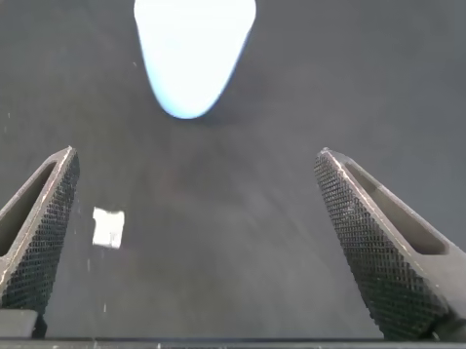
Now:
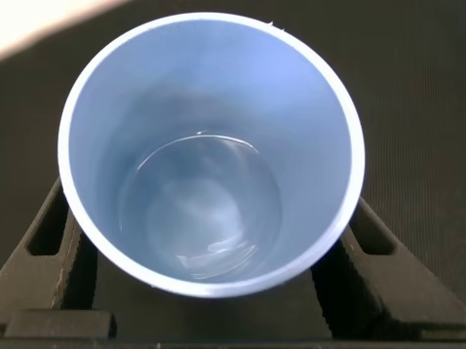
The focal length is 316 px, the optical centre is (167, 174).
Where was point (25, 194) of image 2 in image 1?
[48, 80]
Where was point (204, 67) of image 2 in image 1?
out of view
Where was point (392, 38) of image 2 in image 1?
out of view
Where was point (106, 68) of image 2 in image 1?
out of view
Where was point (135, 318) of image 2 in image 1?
[133, 143]
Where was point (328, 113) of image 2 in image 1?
out of view
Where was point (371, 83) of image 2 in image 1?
out of view
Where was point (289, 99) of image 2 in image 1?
out of view
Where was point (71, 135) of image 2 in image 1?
out of view
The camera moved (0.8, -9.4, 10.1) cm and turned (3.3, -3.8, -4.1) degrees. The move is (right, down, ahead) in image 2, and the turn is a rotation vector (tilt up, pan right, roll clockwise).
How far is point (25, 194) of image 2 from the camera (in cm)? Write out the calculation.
Match in image 1: (48, 80)
Lens distortion: small
Corrected for the turn = (48, 80) rotated by (-3.3, 3.8, 4.1) degrees = (79, 94)
Shift in y = 94 - 194 = -100 px
Pixels from centre = 94 - 174 = -80 px
Depth = (focal length × move down - pixels from centre × move ahead) / shift = (316 × (-9.4) - (-80) × 10.1) / (-100) = (-2970.4 - (-808)) / (-100) = -2162.4 / (-100) = 21.6 cm
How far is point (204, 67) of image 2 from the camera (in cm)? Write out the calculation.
Match in image 1: out of view, so can't triangulate
Depth ≈ 10.3 cm
